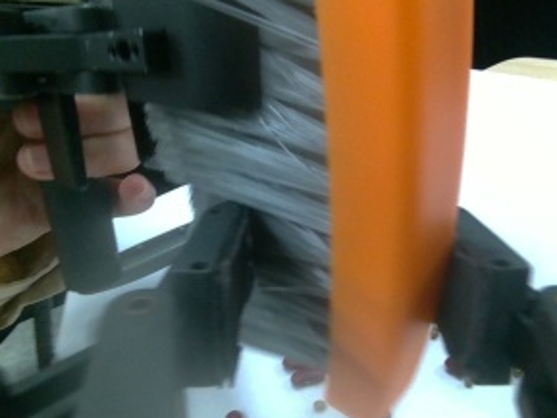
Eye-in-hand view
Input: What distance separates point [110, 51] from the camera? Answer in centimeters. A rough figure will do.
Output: 9
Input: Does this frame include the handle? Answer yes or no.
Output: yes
